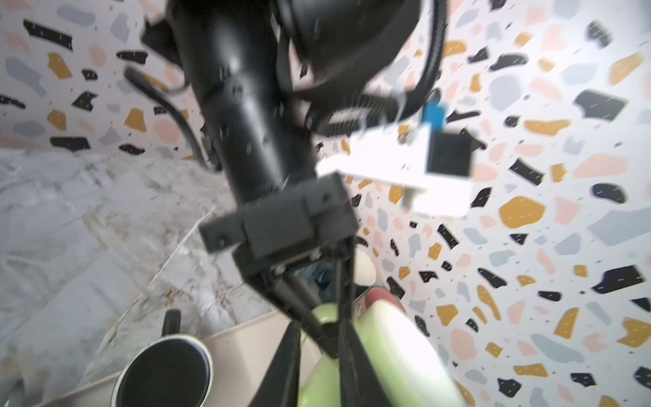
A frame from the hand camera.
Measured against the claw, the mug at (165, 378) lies left.
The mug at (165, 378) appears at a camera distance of 0.22 meters.
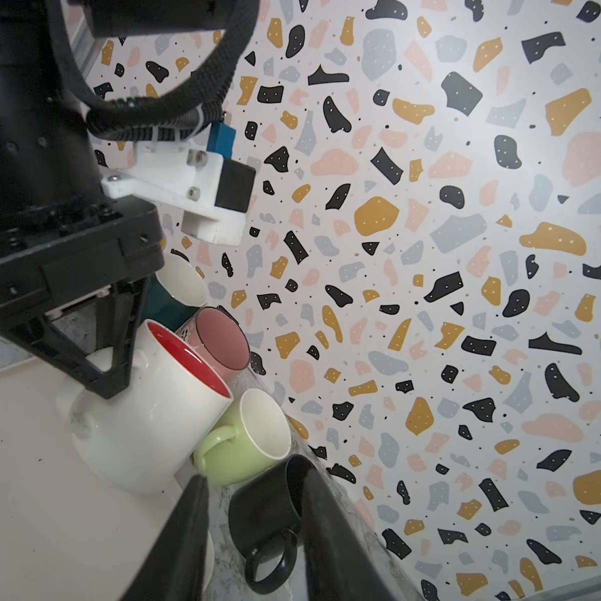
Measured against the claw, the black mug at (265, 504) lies right.
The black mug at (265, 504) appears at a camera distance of 0.37 meters.
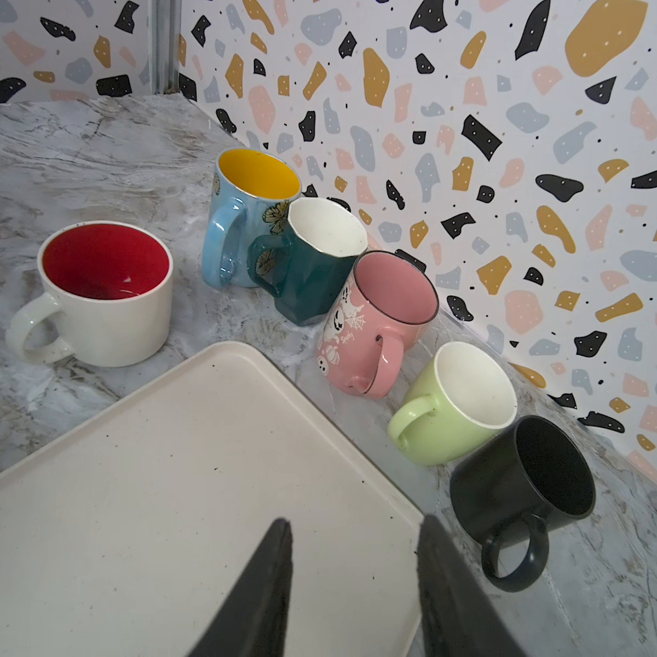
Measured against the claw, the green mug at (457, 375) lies right.
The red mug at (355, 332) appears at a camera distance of 0.33 meters.
